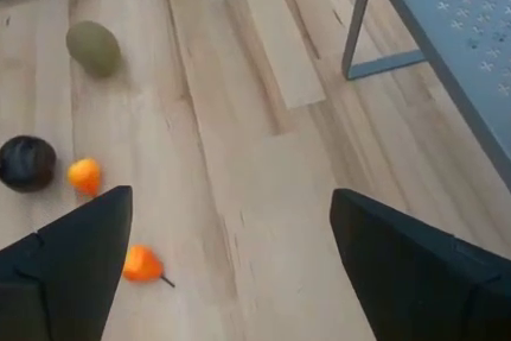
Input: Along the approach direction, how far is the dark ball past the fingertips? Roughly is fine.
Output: 9 inches
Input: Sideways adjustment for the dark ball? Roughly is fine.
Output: Left by 7 inches
